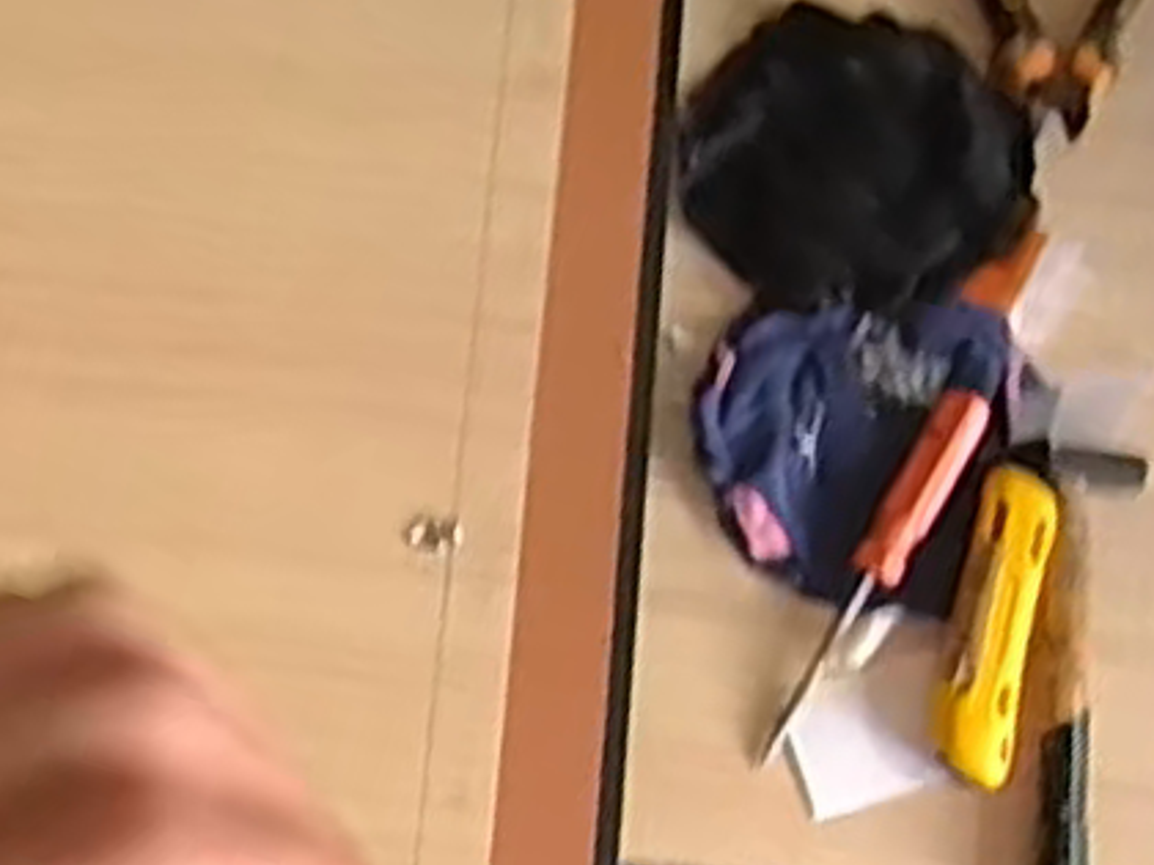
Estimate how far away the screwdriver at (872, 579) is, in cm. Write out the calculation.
Opposite edges: (978, 392), (764, 764)
Actual span across the view ≈ 17.8 cm
Apparent span = √((978 - 764)² + (764 - 392)²) = 429 px
Focal length ≈ 1690 px
Depth = focal length × actual span / apparent span = 1690 × 17.8 / 429 = 70.1 cm
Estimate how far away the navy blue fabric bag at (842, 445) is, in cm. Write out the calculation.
Opposite edges: (689, 408), (1052, 408)
Actual span across the view ≈ 15.4 cm
Apparent span = 1052 - 689 = 363 px
Depth = focal length × actual span / apparent span = 1690 × 15.4 / 363 = 71.7 cm
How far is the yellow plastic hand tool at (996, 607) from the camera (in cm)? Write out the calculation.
Opposite edges: (1027, 457), (964, 786)
Actual span across the view ≈ 13.9 cm
Apparent span = √((1027 - 964)² + (786 - 457)²) = 335 px
Depth = focal length × actual span / apparent span = 1690 × 13.9 / 335 = 70.1 cm
